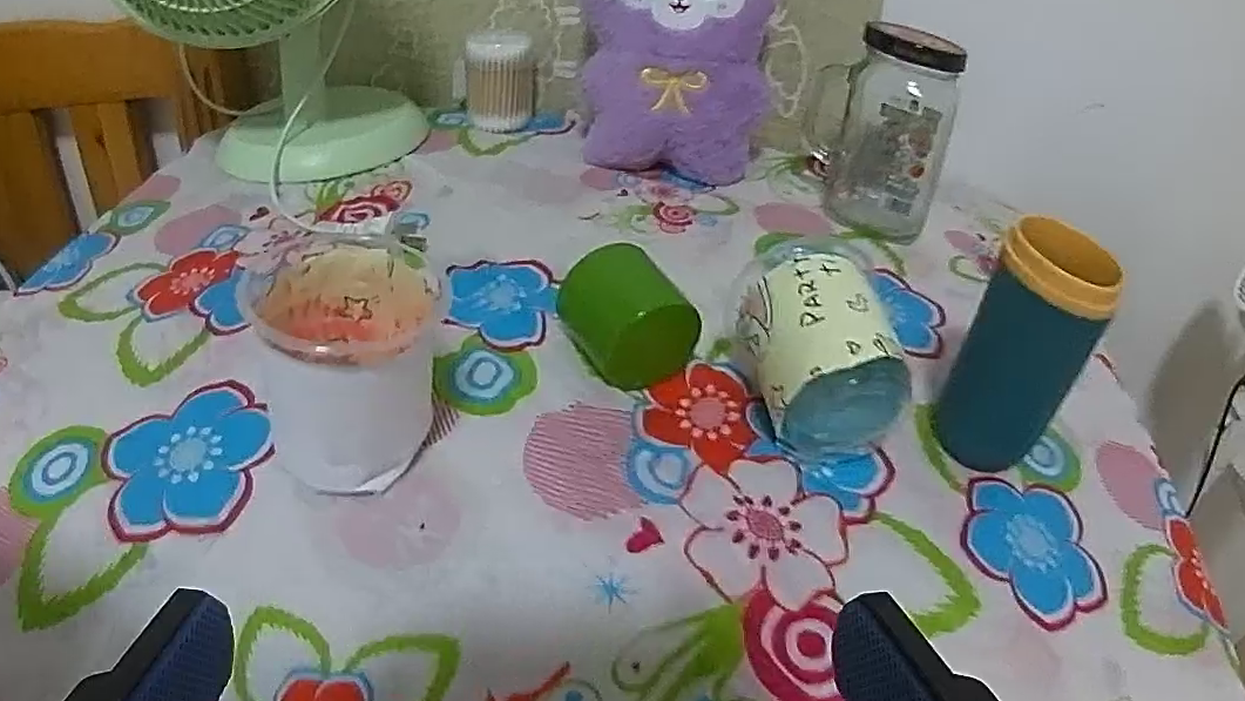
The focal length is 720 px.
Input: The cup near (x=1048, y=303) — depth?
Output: 22.5 centimetres from the camera.
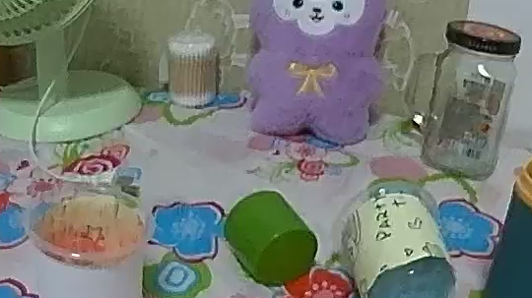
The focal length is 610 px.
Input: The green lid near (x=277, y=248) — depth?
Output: 39.2 centimetres from the camera.
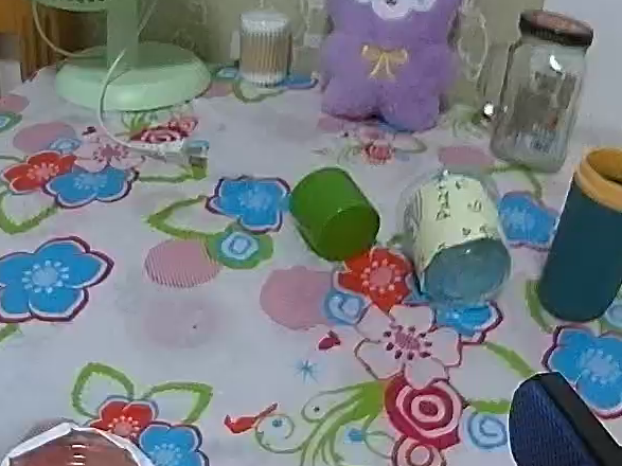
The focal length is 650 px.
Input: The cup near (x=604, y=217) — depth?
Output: 34.9 centimetres from the camera.
